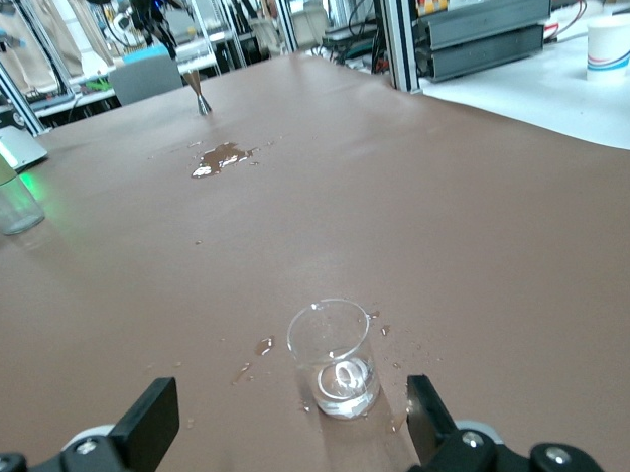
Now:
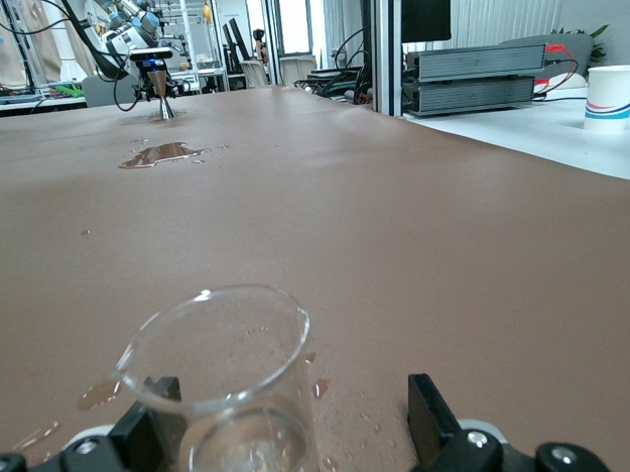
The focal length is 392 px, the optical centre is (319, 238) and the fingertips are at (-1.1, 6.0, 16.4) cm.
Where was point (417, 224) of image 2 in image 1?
[439, 209]
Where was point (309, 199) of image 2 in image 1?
[354, 194]
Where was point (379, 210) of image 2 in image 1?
[409, 199]
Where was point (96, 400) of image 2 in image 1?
[262, 349]
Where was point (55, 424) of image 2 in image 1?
[248, 363]
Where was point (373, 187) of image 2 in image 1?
[401, 177]
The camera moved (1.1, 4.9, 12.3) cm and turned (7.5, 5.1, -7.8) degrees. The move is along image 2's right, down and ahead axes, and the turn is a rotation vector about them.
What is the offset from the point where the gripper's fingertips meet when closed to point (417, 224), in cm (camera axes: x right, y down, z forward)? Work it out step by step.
In image 1: (439, 209)
Lens distortion: small
Without the rotation = (439, 209) rotated by (-7.5, -5.1, 7.8) degrees = (401, 274)
Shift in y = 274 - 224 = 50 px
Pixels from centre = 274 - 238 = 36 px
Depth = (focal length × move down - pixels from centre × move ahead) / shift = (392 × 4.9 - 36 × 12.3) / 50 = (1920.8 - 442.8) / 50 = 1478 / 50 = 29.6 cm
Right of the camera = (x - centre x) × depth / focal length = (417 - 319) × 29.6 / 392 = 7.4 cm
Down from the camera = (y - centre y) × depth / focal length = (224 - 238) × 29.6 / 392 = -1.1 cm
Offset = (right, down, depth) - fingertips = (7.4, -1.1, 29.6) - (-1.1, 6.0, 16.4) = (8.5, -7.1, 13.2) cm
Between the fingers? no
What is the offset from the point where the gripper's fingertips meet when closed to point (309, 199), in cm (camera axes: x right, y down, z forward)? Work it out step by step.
In image 1: (354, 194)
Lens distortion: small
Without the rotation = (354, 194) rotated by (-7.5, -5.1, 7.8) degrees = (321, 248)
Shift in y = 248 - 199 = 49 px
Pixels from centre = 248 - 238 = 10 px
Depth = (focal length × move down - pixels from centre × move ahead) / shift = (392 × 4.9 - 10 × 12.3) / 49 = (1920.8 - 123) / 49 = 1797.8 / 49 = 36.7 cm
Right of the camera = (x - centre x) × depth / focal length = (309 - 319) × 36.7 / 392 = -0.9 cm
Down from the camera = (y - centre y) × depth / focal length = (199 - 238) × 36.7 / 392 = -3.7 cm
Offset = (right, down, depth) - fingertips = (-0.9, -3.7, 36.7) - (-1.1, 6.0, 16.4) = (0.2, -9.7, 20.3) cm
Between the fingers? no
